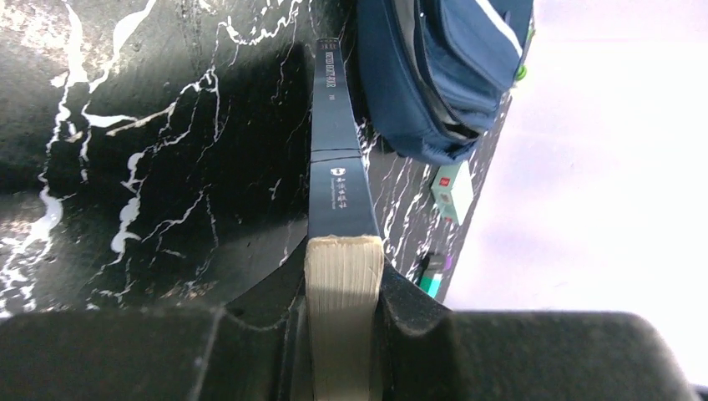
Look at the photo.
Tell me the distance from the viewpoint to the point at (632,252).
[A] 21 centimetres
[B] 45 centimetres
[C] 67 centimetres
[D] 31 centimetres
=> [C]
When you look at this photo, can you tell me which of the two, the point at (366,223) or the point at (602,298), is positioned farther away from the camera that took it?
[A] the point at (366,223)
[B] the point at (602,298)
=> [B]
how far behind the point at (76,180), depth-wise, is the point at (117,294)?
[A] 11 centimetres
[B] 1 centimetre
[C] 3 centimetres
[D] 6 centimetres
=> [C]
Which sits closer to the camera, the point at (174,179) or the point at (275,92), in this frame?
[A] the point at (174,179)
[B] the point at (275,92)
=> [A]
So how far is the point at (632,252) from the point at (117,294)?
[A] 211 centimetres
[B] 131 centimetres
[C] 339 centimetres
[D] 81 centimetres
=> [D]
